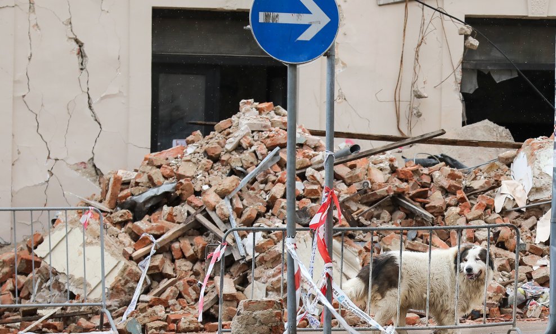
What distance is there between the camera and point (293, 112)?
9102mm

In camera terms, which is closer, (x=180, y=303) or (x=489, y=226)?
(x=489, y=226)

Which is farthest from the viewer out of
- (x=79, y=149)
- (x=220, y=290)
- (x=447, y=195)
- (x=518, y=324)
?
(x=79, y=149)

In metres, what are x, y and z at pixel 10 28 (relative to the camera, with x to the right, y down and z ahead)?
(-4.34, -2.25, 21.80)

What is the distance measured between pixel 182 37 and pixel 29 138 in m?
3.46

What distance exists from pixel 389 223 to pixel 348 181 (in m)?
0.86

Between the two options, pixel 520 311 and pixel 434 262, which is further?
pixel 520 311

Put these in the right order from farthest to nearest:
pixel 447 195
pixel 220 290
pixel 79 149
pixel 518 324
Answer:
pixel 79 149
pixel 447 195
pixel 518 324
pixel 220 290

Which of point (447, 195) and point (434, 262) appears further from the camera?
point (447, 195)

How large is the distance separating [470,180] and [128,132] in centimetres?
631

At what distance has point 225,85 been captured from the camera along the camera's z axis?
961 inches

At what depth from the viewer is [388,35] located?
2355 centimetres

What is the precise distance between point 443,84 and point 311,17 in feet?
49.2

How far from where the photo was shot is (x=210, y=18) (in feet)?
77.8

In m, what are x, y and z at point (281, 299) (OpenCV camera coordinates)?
(0.03, 1.17, 11.80)

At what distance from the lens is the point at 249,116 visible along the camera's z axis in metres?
19.7

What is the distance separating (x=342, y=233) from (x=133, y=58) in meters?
11.4

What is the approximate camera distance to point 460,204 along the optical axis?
17.7 metres

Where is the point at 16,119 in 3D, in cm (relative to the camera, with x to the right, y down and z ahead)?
(-426, -78, 2183)

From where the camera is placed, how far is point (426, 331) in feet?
42.4

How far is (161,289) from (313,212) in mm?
2242

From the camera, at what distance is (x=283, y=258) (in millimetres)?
11727

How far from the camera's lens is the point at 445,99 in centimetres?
2361
